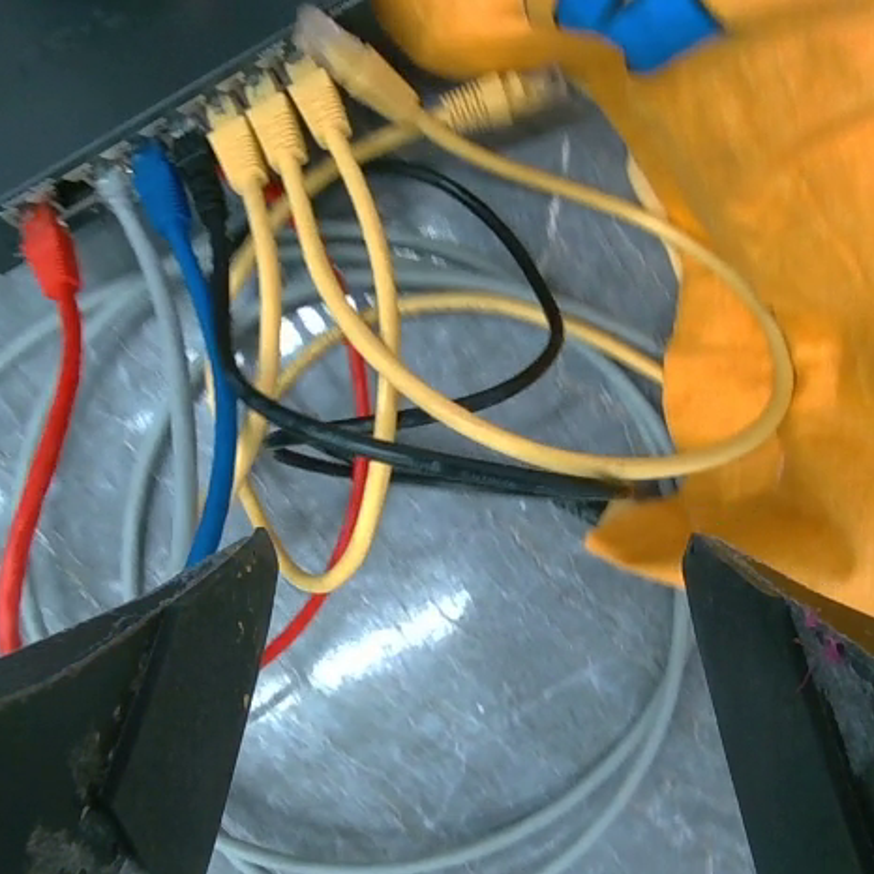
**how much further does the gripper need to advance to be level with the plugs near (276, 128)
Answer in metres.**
0.150 metres

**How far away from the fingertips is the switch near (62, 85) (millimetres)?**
217 millimetres

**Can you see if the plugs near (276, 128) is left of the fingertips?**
Yes

